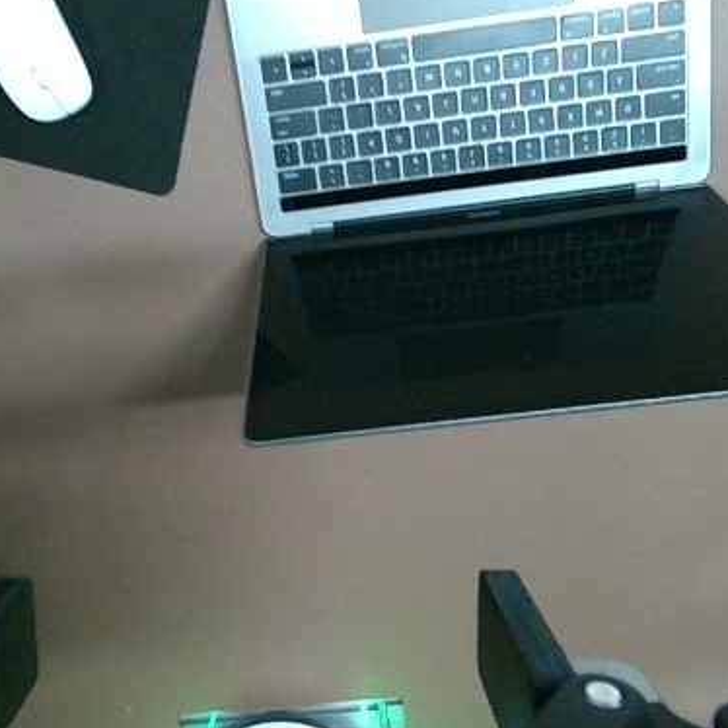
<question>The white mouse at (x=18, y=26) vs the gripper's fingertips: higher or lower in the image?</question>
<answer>Higher</answer>
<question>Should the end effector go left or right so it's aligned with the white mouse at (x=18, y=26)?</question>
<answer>Left</answer>
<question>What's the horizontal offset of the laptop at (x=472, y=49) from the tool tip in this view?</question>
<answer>Right by 116 mm</answer>
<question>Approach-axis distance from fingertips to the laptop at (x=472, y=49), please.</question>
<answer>340 mm</answer>
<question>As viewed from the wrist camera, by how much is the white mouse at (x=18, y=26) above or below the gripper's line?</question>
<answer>Up by 212 mm</answer>
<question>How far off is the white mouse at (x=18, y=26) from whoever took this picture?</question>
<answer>478 mm</answer>
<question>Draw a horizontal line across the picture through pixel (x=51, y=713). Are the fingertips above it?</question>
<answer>Yes</answer>
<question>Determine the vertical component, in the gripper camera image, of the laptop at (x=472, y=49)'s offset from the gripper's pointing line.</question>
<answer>Up by 199 mm</answer>
